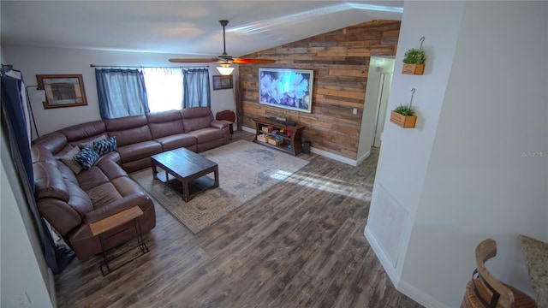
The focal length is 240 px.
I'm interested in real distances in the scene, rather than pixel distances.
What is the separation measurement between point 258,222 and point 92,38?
378 cm

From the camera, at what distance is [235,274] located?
2590 mm

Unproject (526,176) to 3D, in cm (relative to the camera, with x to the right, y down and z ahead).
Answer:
(181, 16, 173)

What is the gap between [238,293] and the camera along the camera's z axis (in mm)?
2387

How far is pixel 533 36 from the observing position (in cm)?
155

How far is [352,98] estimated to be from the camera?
491cm

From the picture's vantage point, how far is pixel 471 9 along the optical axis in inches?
65.4

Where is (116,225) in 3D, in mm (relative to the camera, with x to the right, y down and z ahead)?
(-1615, 735, 2486)

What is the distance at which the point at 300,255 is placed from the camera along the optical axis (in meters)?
2.85

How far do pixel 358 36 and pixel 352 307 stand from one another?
4363 millimetres

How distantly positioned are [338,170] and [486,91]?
3371 millimetres

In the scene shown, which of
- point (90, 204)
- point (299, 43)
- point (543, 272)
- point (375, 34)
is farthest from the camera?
point (299, 43)

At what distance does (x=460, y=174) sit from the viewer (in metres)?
1.95

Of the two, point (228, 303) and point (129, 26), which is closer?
point (228, 303)

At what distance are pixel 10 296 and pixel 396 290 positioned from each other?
332 cm

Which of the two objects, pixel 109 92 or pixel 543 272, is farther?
pixel 109 92

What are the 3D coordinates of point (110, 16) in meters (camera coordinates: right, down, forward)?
(-1.88, -1.58, 2.79)

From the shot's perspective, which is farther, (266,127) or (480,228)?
(266,127)

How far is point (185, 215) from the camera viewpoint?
3494mm

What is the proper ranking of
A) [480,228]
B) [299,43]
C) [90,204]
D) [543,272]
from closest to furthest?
[543,272] → [480,228] → [90,204] → [299,43]

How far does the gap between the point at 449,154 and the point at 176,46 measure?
4.87 metres

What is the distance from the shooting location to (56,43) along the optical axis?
3889mm

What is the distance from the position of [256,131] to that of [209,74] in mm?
2013
